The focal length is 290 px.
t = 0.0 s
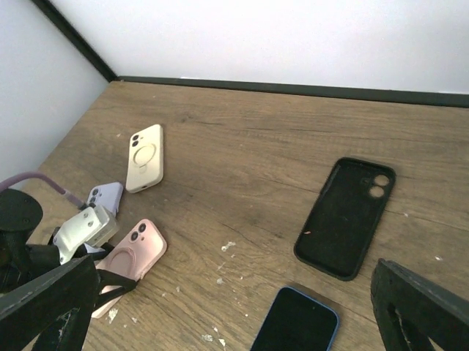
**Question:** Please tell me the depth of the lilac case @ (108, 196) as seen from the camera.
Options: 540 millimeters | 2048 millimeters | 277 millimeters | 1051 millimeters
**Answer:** 540 millimeters

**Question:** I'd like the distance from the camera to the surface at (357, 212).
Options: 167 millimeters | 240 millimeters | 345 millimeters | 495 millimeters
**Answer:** 345 millimeters

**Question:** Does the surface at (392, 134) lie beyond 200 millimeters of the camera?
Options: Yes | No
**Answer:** Yes

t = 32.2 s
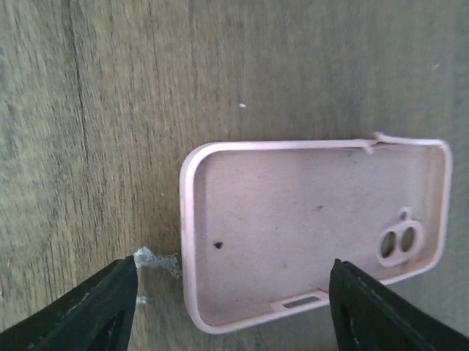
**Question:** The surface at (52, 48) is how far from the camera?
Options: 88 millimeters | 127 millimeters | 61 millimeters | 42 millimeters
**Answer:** 88 millimeters

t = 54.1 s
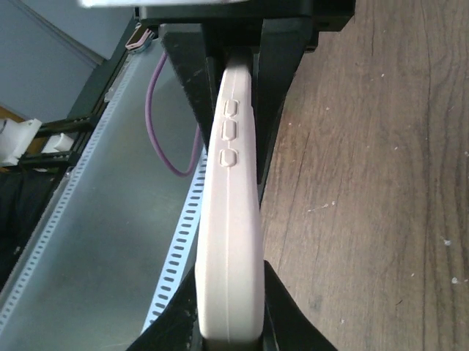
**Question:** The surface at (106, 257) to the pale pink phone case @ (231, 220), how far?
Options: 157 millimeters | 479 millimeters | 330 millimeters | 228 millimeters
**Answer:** 479 millimeters

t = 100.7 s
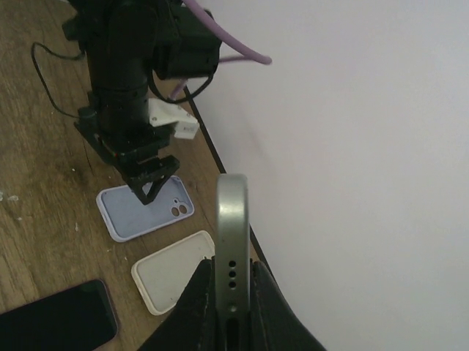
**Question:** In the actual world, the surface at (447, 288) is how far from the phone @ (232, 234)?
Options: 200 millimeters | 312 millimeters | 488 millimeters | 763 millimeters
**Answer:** 488 millimeters

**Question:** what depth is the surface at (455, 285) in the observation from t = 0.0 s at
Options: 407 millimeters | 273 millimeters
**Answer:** 273 millimeters

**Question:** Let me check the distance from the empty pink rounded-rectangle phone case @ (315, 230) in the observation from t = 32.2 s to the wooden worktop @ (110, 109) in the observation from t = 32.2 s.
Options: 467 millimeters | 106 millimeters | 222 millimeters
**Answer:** 106 millimeters

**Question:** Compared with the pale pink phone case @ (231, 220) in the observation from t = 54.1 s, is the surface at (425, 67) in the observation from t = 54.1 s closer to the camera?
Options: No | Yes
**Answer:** No

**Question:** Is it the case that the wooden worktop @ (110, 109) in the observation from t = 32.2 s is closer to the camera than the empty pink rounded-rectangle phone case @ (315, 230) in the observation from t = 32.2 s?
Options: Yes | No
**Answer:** Yes

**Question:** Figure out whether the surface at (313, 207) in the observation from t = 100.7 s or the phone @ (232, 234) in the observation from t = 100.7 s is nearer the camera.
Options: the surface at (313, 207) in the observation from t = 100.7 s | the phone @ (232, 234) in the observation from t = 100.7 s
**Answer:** the phone @ (232, 234) in the observation from t = 100.7 s

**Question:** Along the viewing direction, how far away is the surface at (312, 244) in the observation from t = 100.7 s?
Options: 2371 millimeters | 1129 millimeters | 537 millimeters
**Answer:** 537 millimeters

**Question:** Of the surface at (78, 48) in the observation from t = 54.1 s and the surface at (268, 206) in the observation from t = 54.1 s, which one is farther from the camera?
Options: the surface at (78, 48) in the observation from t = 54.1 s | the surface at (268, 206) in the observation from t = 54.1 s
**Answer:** the surface at (78, 48) in the observation from t = 54.1 s

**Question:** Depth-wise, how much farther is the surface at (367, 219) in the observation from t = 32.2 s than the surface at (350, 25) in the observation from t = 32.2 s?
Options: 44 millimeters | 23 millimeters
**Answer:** 23 millimeters

